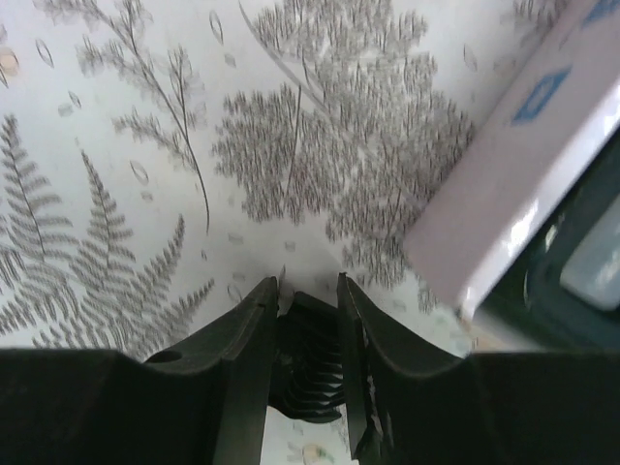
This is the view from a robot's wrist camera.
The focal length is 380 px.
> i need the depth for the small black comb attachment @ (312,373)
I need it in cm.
About 14.3 cm
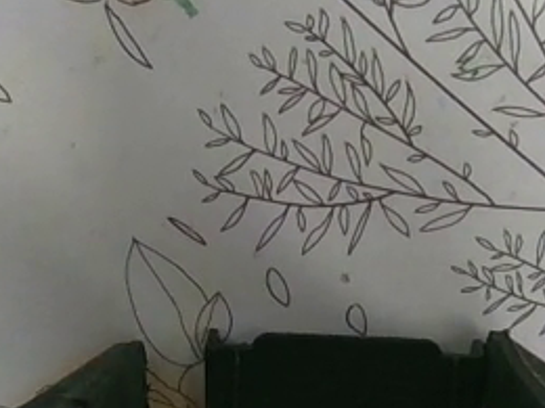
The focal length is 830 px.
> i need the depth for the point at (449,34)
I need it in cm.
About 13.3 cm
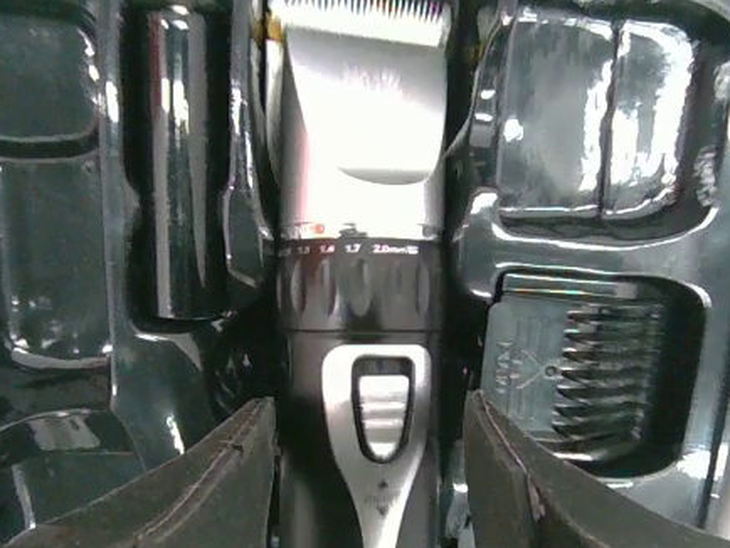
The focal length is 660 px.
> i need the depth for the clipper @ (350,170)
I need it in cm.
About 14.8 cm
